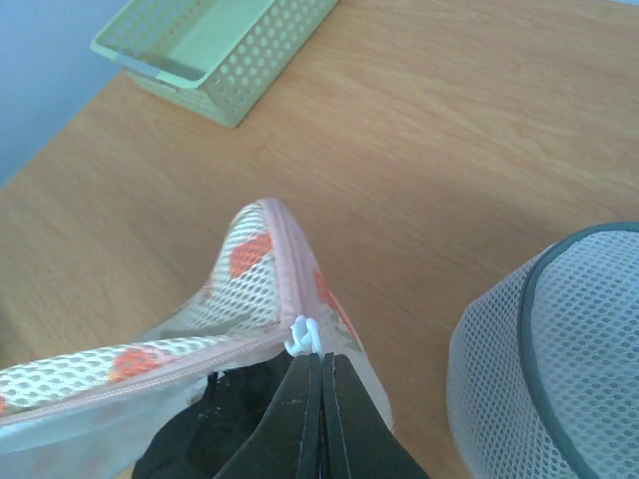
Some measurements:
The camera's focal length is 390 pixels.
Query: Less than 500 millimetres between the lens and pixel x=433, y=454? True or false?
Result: True
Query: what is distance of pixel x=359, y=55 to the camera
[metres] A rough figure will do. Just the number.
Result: 0.44
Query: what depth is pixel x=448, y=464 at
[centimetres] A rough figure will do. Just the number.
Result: 26
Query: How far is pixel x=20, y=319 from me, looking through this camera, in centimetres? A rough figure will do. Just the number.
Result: 43
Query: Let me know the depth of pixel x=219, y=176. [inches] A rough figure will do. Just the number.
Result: 17
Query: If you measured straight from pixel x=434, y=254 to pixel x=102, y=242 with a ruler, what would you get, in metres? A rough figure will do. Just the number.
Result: 0.36
